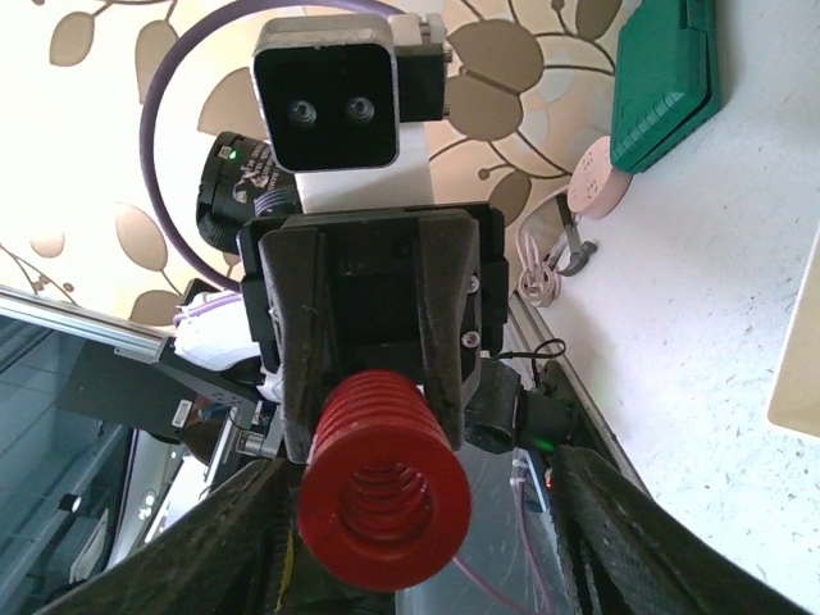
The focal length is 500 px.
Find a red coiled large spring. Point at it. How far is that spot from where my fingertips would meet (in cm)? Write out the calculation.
Where the fingertips would meet: at (411, 477), depth ≈ 9.6 cm
Red coiled large spring: at (386, 487), depth ≈ 9.3 cm
Ahead = object depth - fingertip depth = 9.3 - 9.6 = -0.3 cm
Right of the fingertips ≈ -0.5 cm
Down from the fingertips ≈ 0.1 cm
Straight-line distance = √(ahead² + right² + down²) = √((-0.3)² + (-0.5)² + 0.1²) = 0.6 cm
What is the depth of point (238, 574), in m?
0.075
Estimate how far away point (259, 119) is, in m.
0.673
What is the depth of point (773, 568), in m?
0.302
